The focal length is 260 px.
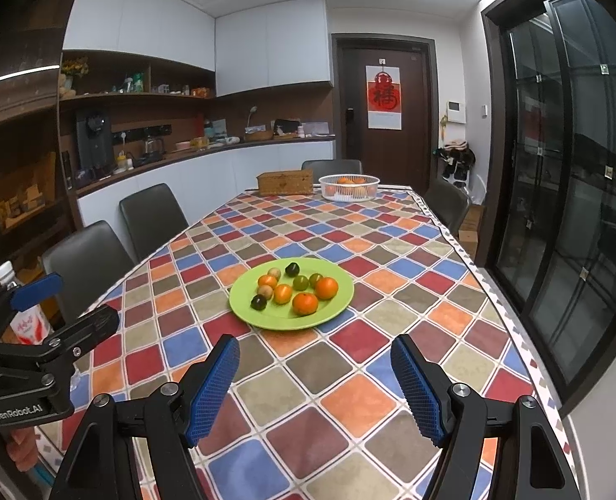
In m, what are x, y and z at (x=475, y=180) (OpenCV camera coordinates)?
(1.423, -0.622, 1.820)

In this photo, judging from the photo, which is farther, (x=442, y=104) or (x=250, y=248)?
(x=442, y=104)

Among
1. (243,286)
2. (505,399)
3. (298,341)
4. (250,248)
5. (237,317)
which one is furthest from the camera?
(250,248)

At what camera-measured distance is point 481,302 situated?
1.290 feet

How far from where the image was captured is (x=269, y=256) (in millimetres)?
613

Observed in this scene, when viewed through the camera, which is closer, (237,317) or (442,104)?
(237,317)

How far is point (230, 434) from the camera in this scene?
0.728ft

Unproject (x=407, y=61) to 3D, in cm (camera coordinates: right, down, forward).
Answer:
(95.2, -188.6, 191.0)

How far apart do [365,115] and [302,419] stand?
256.9 centimetres

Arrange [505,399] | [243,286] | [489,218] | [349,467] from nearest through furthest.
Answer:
1. [349,467]
2. [505,399]
3. [243,286]
4. [489,218]

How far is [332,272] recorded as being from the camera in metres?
0.49

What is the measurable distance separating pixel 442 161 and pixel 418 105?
0.62m

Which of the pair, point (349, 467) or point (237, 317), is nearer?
point (349, 467)

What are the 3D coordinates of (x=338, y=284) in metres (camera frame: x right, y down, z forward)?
(0.055, 0.061, 0.461)

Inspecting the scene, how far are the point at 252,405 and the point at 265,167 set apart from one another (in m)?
2.13

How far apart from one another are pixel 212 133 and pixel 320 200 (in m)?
1.90

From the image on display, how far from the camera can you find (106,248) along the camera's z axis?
0.80 meters

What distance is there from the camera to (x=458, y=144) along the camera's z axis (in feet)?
6.11

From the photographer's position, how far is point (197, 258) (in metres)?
0.64

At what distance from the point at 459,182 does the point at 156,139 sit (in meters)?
2.48

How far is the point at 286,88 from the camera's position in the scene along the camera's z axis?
6.383 feet

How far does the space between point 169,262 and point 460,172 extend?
2.22m

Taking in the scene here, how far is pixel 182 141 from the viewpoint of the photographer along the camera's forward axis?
2006mm
